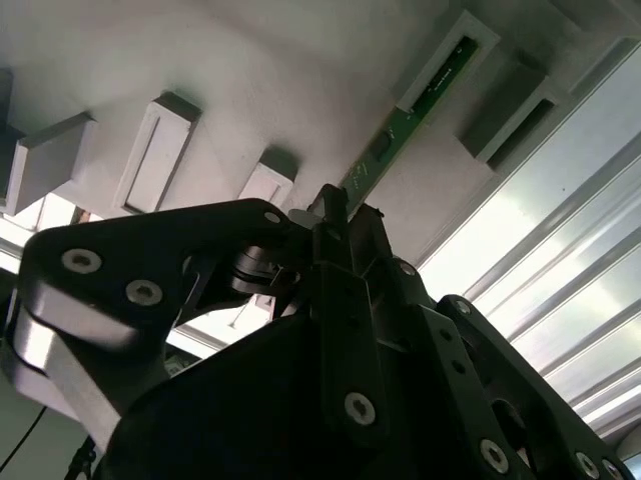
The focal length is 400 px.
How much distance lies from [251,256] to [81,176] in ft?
0.41

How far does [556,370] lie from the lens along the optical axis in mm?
246

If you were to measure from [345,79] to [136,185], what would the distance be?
0.329 feet

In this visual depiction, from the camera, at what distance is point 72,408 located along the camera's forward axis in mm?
71

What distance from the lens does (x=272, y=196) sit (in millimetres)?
173

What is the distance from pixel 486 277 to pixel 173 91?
0.18 metres

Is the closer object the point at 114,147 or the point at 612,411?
the point at 114,147

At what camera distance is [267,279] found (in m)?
0.11

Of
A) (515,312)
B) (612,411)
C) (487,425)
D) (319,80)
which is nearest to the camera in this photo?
(487,425)

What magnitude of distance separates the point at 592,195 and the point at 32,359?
0.713ft

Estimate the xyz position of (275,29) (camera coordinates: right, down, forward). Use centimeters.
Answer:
(-1.6, -7.8, 14.8)

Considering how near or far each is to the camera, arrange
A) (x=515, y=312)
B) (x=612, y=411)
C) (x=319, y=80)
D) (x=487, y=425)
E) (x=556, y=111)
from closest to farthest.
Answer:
(x=487, y=425), (x=556, y=111), (x=319, y=80), (x=515, y=312), (x=612, y=411)

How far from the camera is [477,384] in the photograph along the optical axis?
3.22 inches

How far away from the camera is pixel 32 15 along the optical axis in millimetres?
149

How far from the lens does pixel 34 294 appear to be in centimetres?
6.7

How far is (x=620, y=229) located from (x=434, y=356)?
0.547 ft

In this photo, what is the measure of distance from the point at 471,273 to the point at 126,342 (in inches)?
7.19

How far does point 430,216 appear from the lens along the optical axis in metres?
0.19

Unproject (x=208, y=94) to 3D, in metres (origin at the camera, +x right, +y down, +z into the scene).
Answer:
(-0.045, -0.058, 0.161)

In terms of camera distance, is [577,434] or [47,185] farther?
[47,185]

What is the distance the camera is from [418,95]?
137 millimetres

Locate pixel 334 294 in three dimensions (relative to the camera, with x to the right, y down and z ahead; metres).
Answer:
(0.003, 0.013, 0.091)

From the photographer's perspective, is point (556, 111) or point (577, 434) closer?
point (577, 434)
